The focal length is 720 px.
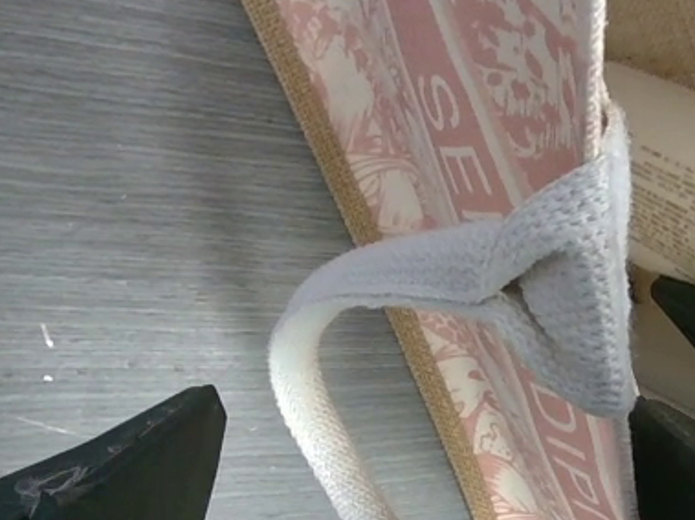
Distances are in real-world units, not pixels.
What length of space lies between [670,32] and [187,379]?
237mm

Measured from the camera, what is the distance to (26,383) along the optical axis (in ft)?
0.97

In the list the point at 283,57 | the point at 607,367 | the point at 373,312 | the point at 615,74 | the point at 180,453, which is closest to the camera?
the point at 607,367

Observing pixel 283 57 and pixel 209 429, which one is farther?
pixel 283 57

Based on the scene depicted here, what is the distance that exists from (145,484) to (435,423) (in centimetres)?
25.6

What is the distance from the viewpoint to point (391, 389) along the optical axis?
34.8 centimetres

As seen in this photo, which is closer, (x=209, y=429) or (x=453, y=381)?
(x=209, y=429)

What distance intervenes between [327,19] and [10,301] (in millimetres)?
165

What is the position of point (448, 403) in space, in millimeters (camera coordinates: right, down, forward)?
(50, 72, 351)

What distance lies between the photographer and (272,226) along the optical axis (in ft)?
1.04

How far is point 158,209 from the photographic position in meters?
0.30

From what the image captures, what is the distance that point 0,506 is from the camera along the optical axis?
8.7cm

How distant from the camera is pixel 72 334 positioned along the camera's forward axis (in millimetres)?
299

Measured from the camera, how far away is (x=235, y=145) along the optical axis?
307 millimetres

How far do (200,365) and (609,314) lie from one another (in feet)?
0.79

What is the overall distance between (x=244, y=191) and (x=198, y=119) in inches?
1.31

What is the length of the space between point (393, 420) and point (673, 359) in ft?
0.47

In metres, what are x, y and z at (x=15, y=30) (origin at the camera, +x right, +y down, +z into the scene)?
(-0.117, -0.081, 0.278)

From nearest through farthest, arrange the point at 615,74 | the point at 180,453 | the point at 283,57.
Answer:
1. the point at 180,453
2. the point at 615,74
3. the point at 283,57

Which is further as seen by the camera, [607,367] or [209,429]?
[209,429]

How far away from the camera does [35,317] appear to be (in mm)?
294

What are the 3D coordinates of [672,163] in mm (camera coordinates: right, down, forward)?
(113, -34, 244)

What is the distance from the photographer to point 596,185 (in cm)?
9.8
